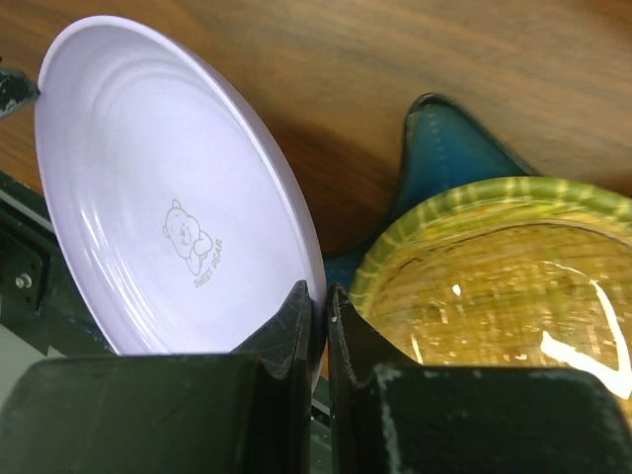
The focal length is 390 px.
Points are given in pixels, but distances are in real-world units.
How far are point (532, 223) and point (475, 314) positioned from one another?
0.186 feet

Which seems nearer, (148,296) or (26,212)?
(148,296)

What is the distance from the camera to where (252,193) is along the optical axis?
0.147 metres

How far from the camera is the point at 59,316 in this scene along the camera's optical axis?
369 millimetres

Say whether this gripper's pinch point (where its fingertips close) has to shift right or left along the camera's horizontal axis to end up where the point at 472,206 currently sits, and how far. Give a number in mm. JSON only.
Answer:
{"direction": "right", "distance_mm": 73}

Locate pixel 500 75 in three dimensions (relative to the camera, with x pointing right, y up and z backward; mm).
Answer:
(93, 89, -204)

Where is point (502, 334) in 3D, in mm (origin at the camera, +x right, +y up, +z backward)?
(95, -48, -205)

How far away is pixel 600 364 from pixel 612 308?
0.099 feet

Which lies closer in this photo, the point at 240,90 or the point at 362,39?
the point at 362,39

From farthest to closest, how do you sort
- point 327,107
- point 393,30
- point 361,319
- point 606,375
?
point 327,107, point 393,30, point 606,375, point 361,319

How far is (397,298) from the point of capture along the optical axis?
0.215 m

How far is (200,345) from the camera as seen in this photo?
0.657ft

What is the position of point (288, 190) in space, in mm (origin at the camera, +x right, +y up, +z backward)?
(-10, 16, -114)

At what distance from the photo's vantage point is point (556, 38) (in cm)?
19.2

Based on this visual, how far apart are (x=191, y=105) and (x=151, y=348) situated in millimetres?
141

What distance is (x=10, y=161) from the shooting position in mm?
342

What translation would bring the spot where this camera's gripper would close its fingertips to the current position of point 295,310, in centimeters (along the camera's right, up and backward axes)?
(-0.7, -0.1, 3.9)

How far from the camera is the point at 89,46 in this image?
149 mm

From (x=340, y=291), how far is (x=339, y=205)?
0.429 feet

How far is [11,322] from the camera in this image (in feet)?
1.303

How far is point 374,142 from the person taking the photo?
0.235 m

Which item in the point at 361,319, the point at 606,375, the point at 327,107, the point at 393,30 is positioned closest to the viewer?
the point at 361,319

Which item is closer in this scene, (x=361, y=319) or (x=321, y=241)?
(x=361, y=319)

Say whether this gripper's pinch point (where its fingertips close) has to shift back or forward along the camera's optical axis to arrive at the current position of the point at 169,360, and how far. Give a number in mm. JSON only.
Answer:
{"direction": "back", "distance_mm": 115}

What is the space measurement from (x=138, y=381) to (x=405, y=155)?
0.180 m

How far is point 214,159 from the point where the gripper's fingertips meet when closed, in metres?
0.065

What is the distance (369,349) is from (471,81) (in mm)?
181
